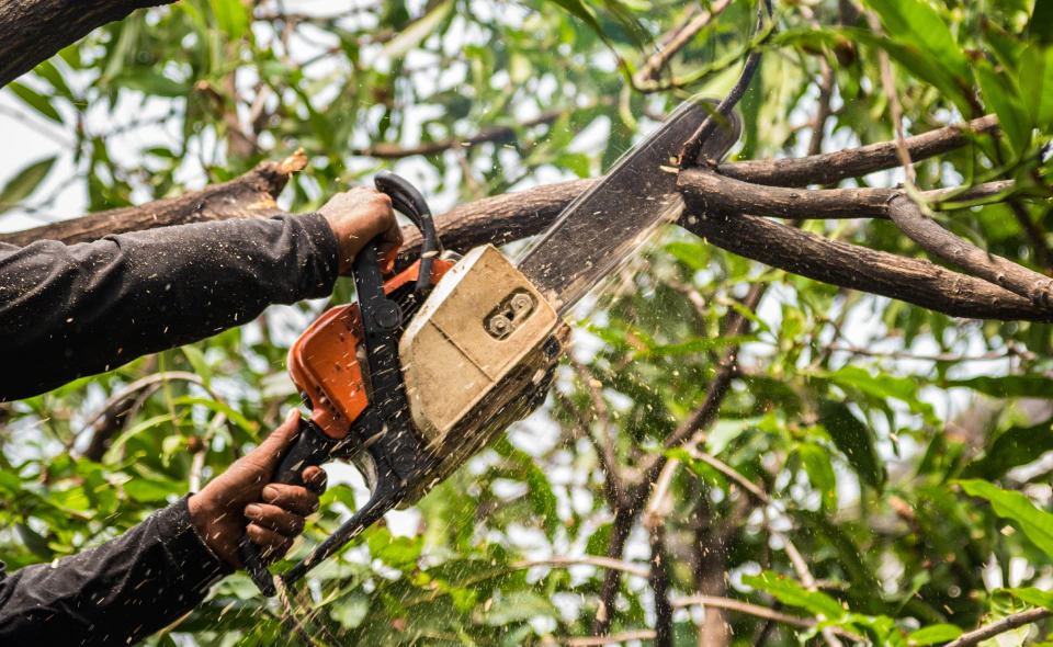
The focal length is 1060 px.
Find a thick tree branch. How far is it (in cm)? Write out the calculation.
Pixel: (808, 201)
Opposite edges: (680, 188), (1012, 188)
Span in pixels = 1012 - 680 = 332 px
Physical span: about 37.7 cm
Distance from the camera = focal length * physical span / span in pixels = 1060 * 37.7 / 332 = 120.4 cm
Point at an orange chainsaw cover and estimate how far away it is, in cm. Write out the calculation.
Pixel: (339, 360)
Opposite edges: (310, 419), (418, 261)
Span in pixels = sqrt((418 - 310)^2 + (419 - 261)^2) = 191 px
Physical span: about 21.8 cm
Distance from the camera = focal length * physical span / span in pixels = 1060 * 21.8 / 191 = 121.0 cm
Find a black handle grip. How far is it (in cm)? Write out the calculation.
Pixel: (289, 475)
Opposite edges: (253, 582), (317, 427)
Span in pixels = sqrt((317 - 253)^2 + (582 - 427)^2) = 168 px
Physical span: about 19.9 cm
Distance from the camera = focal length * physical span / span in pixels = 1060 * 19.9 / 168 = 125.6 cm
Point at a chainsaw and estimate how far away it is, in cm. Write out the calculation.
Pixel: (464, 336)
Opposite edges: (240, 546), (714, 103)
Span in pixels = sqrt((714 - 240)^2 + (546 - 103)^2) = 649 px
Physical span: about 74.7 cm
Distance from the camera = focal length * physical span / span in pixels = 1060 * 74.7 / 649 = 122.0 cm
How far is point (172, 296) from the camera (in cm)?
108.4
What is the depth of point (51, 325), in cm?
103.9
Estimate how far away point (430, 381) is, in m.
1.193
